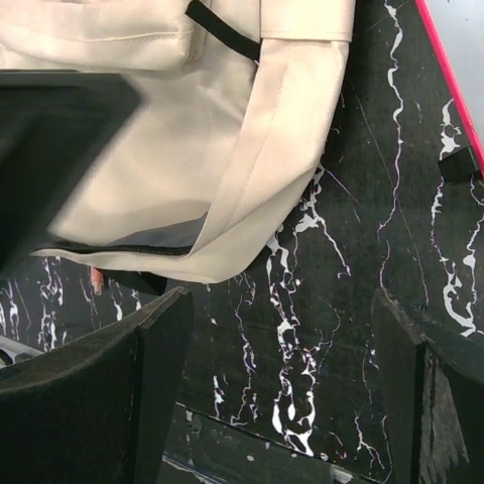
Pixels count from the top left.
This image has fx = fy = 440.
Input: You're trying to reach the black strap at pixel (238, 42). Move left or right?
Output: Going by the photo, left.
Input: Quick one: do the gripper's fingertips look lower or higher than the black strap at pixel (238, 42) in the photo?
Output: The gripper's fingertips are lower in the photo.
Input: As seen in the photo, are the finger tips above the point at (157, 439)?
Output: Yes.
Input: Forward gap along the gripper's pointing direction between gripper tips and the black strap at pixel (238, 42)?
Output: That'd be 16 centimetres.
